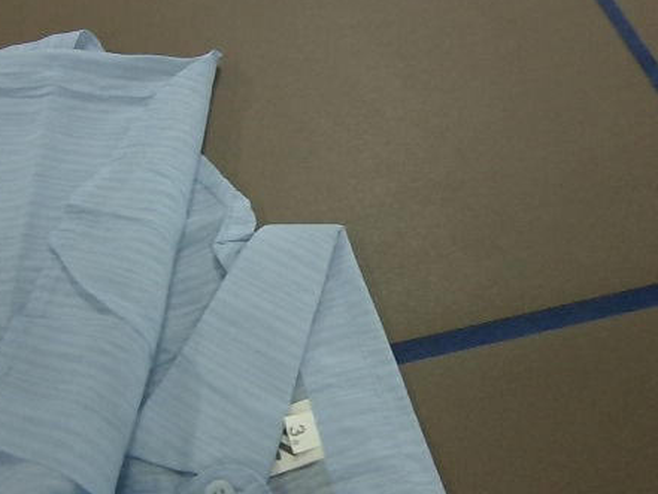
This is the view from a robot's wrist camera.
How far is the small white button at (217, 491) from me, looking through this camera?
About 10.6 inches
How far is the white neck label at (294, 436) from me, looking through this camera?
About 11.0 inches
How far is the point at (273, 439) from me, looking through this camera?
About 11.0 inches
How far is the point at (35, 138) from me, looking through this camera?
About 14.5 inches
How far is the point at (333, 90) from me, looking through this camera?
About 15.0 inches
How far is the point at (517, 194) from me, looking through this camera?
About 13.6 inches
